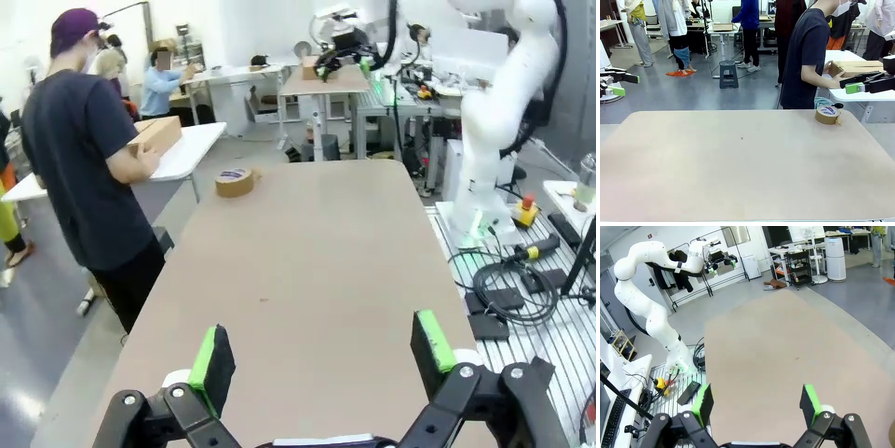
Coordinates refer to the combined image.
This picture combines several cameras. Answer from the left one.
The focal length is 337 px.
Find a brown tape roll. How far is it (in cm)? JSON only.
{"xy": [235, 182], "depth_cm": 90.3}
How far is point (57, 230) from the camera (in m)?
2.580
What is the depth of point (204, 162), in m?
3.632
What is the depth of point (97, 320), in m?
1.702
